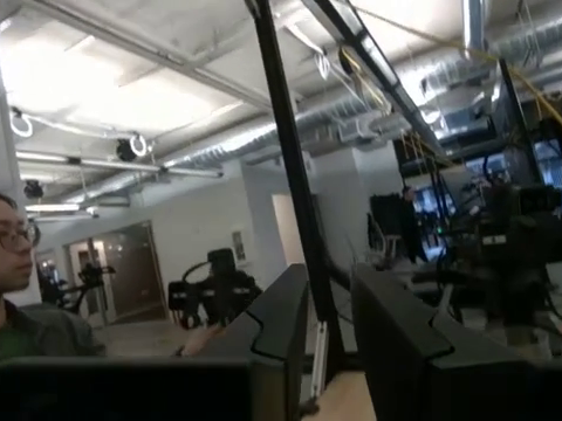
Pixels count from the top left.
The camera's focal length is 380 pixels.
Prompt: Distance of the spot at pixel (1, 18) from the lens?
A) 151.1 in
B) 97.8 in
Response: B

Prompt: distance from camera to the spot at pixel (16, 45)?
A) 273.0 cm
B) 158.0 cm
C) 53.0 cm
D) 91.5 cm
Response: A

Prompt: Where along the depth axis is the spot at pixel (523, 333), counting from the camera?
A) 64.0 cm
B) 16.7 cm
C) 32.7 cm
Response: A

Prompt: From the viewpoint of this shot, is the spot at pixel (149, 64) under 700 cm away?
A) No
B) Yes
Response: B

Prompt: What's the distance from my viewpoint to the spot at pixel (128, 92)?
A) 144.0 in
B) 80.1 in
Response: A

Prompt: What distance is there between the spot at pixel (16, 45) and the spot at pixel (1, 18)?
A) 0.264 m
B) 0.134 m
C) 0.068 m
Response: A

